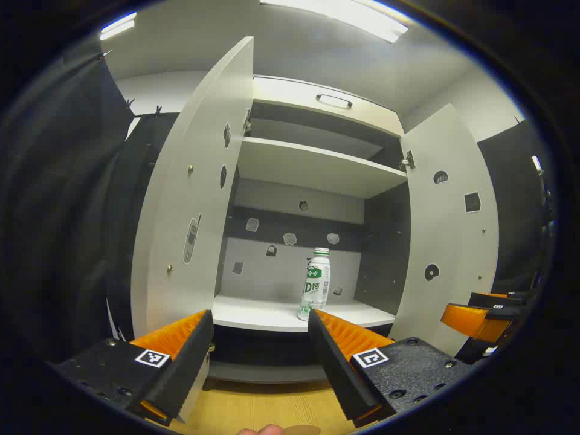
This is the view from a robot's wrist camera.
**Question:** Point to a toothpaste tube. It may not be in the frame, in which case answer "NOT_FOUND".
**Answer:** NOT_FOUND

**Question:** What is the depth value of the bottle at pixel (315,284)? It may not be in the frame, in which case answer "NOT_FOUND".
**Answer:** 0.401 meters

